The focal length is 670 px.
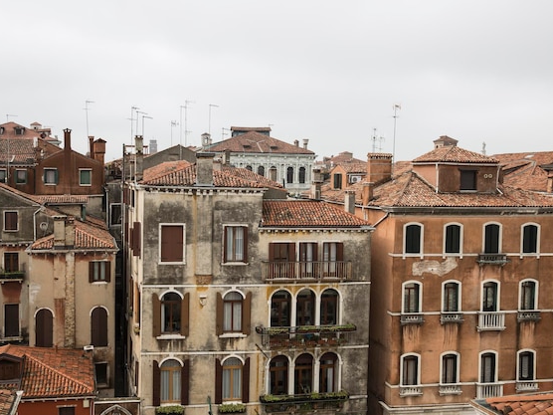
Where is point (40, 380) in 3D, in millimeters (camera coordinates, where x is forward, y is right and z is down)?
(28091, -9943, 7285)

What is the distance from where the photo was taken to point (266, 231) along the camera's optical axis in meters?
29.7

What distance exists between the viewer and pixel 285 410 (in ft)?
99.2

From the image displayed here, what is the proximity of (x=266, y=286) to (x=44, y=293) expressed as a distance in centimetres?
1118

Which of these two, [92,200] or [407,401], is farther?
[92,200]

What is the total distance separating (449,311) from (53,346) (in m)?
19.2

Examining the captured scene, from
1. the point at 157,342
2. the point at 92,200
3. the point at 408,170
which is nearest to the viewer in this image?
the point at 157,342

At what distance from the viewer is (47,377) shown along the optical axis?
93.0 feet

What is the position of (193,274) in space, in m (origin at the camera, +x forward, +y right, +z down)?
(29.23, -3.62, 2.91)

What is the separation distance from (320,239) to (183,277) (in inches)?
251

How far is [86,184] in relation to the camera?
45.9 meters

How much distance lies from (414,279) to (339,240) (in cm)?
406

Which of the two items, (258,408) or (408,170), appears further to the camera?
(408,170)

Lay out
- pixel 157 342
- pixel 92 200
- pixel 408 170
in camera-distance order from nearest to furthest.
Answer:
pixel 157 342, pixel 408 170, pixel 92 200

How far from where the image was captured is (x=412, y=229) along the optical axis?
31.3 m

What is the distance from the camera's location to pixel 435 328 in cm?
3172

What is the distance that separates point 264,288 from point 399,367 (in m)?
7.52

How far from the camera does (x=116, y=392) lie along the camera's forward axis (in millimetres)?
35989

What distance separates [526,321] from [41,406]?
22489 millimetres

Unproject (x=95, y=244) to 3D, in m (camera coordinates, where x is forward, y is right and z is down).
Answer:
(33.08, -8.94, 1.82)

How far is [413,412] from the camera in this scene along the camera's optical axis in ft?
104

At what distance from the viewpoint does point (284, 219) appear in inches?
1190

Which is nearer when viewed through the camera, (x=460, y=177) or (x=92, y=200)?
(x=460, y=177)
